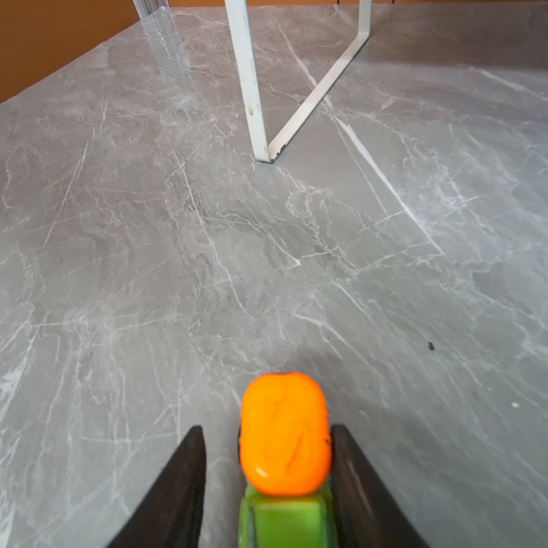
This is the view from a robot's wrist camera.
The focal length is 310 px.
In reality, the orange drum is 0.024 m wide.
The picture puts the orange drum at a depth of 0.082 m.
